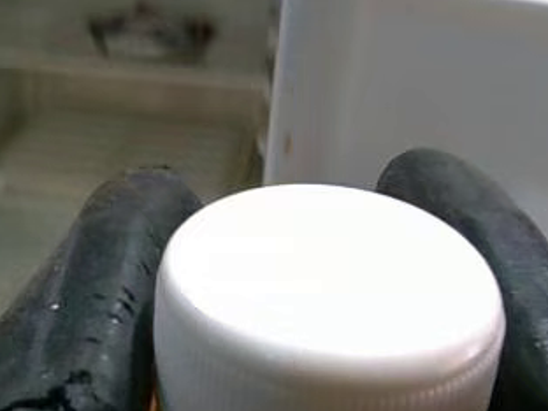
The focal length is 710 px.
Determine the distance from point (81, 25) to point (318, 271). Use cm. 84.0cm.
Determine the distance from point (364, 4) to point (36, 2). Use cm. 67.0cm.
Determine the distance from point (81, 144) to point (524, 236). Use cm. 93.8cm.
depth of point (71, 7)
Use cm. 98.5cm.
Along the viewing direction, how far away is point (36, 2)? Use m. 1.014m.
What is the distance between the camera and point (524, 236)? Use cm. 7.4cm.
